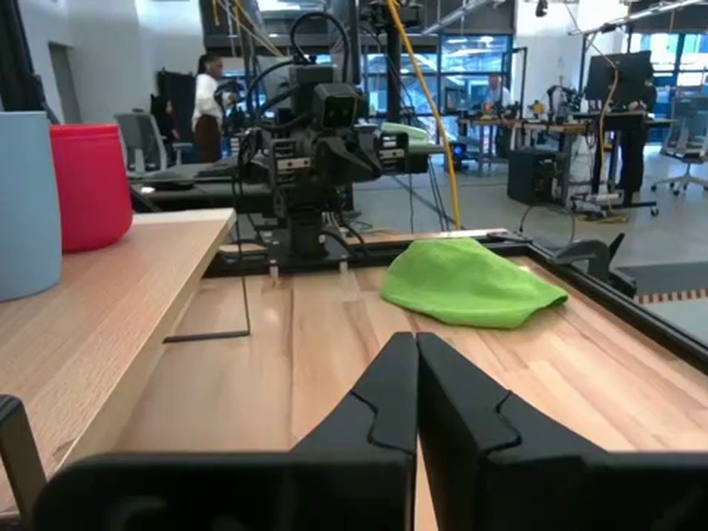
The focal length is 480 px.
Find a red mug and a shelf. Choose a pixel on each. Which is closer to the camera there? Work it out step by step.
Red mug: at (93, 186), depth ~ 35.1 cm
Shelf: at (101, 325), depth ~ 23.3 cm
Depths: 23.3 < 35.1
Closer: shelf
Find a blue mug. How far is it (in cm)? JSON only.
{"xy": [3, 186], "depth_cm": 24.8}
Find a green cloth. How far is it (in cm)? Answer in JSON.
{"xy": [472, 280], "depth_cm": 65.0}
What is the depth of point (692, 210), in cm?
476.1
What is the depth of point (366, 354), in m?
0.493
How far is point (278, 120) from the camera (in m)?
0.651
